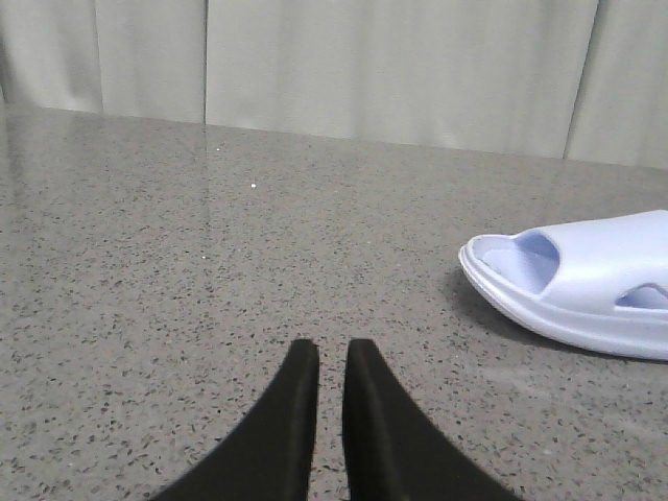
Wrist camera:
Prompt: What's the range from the camera to the point at (629, 444)? Measure in centimetres.
Response: Estimated at 21.7 cm.

Prompt: What's the range from the camera to the point at (20, 205)? Measure in centimetres.
Response: Estimated at 36.9 cm.

Prompt: What's the range from the camera to the point at (623, 267)? Measure in centimetres.
Response: Estimated at 26.7 cm.

Prompt: What's the range from the camera to the point at (555, 21)? Measure in centimetres.
Response: Estimated at 56.6 cm.

Prompt: What's the range from the camera to the point at (511, 376)? Measure in centimetres.
Response: Estimated at 24.9 cm.

Prompt: What's the range from the camera to the point at (568, 342)? Measure in centimetres.
Response: Estimated at 26.8 cm.

Prompt: Need depth of the point at (230, 97) from the camera. Measure in centimetres.
Response: The depth is 59.3 cm.

